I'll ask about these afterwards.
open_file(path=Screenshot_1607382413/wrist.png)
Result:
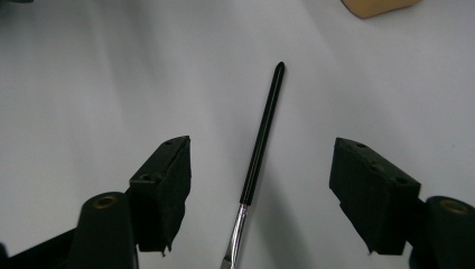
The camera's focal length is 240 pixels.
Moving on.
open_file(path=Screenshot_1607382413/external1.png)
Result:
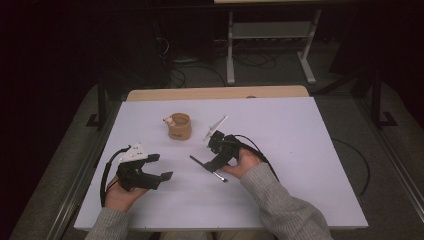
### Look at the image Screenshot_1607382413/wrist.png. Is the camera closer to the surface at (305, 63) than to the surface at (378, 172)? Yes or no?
No

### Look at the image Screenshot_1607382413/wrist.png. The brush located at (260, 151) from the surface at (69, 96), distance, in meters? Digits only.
0.155

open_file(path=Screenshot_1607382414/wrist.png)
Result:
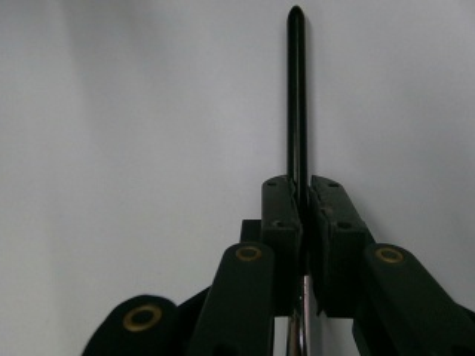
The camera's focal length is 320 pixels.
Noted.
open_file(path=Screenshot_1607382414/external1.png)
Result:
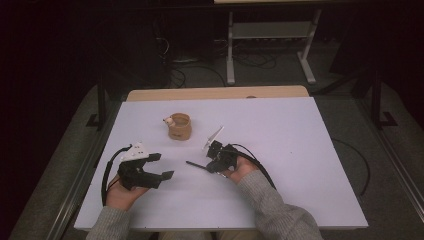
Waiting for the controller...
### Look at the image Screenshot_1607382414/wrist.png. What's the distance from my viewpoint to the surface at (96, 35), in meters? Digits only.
0.154

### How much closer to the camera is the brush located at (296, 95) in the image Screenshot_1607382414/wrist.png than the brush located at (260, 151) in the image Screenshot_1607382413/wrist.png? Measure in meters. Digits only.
0.038

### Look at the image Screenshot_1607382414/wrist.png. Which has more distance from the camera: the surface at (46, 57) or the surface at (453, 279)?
surface at (46, 57)

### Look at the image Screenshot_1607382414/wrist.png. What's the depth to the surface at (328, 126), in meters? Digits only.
0.120

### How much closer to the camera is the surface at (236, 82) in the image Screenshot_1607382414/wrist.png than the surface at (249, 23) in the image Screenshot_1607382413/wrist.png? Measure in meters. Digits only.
0.060

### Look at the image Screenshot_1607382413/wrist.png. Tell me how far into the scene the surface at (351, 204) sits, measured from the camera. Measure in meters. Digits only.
0.083

